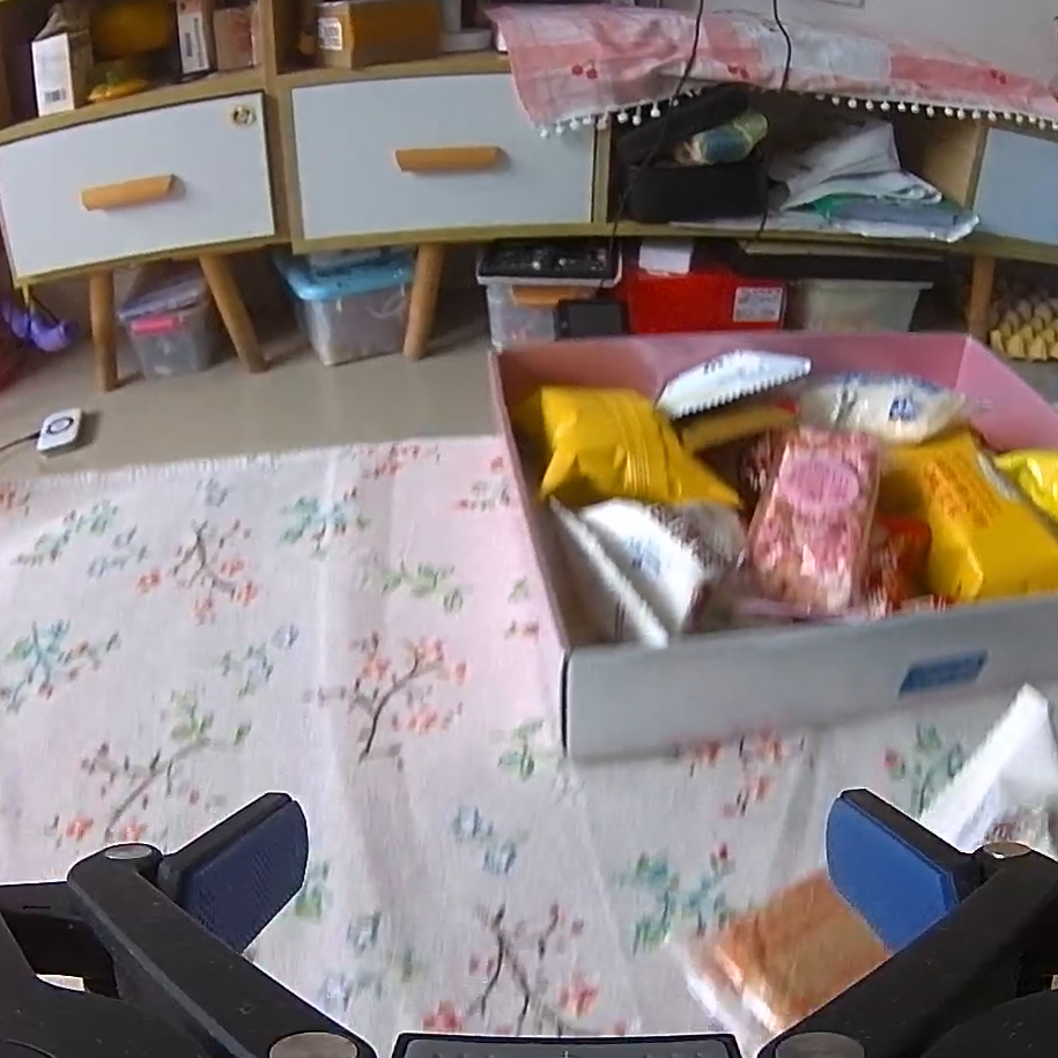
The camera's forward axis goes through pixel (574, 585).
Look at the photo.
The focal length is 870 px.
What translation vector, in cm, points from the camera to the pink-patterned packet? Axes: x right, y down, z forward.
(7.5, -1.7, 26.6)
